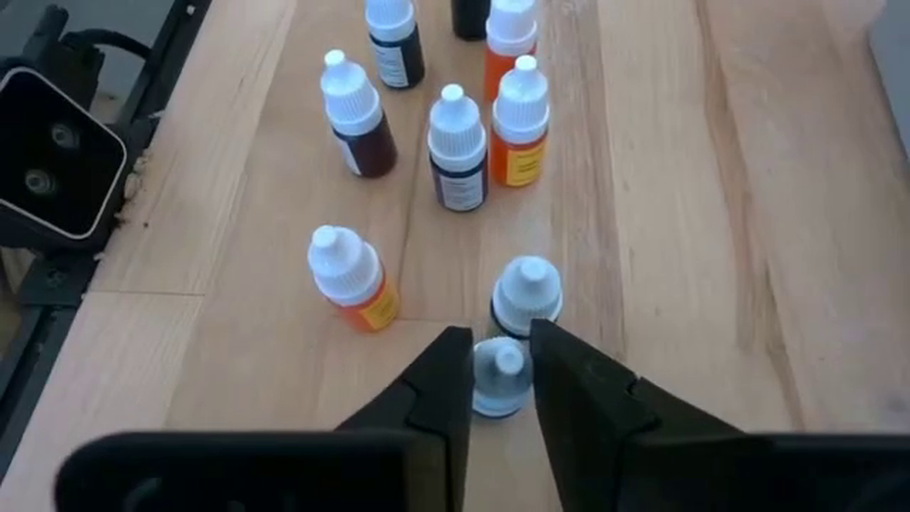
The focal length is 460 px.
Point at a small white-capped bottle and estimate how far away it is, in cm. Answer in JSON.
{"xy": [356, 286], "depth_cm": 12.0}
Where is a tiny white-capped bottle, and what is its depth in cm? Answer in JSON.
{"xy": [522, 100], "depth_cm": 13.3}
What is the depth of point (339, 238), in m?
0.111
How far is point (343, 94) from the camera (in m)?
0.140
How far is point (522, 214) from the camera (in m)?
0.163
